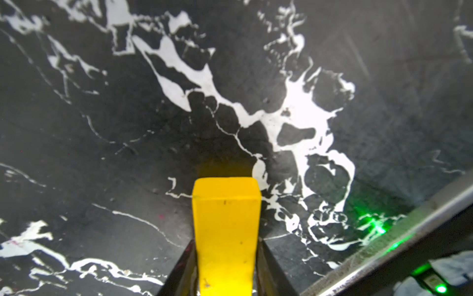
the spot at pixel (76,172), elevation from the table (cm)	0.0
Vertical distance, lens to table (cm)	7.1
